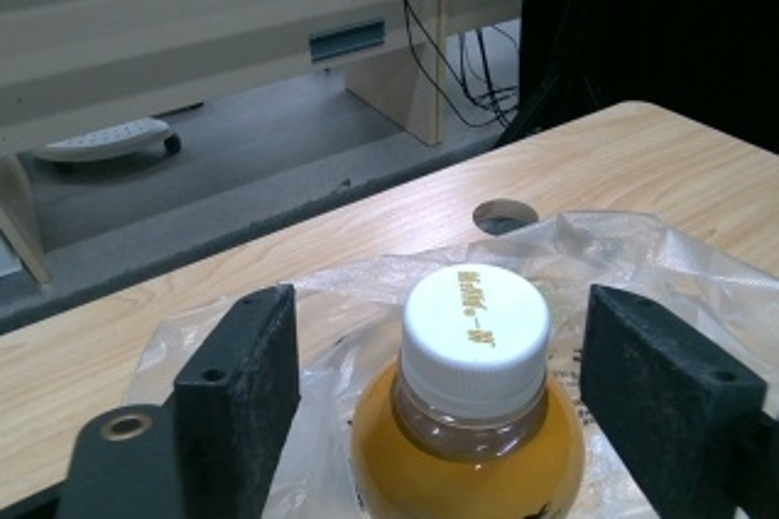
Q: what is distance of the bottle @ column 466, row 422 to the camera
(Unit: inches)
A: 4.3 in
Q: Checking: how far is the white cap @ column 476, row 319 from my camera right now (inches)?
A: 4.1 in
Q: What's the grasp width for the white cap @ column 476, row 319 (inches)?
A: 1.1 in
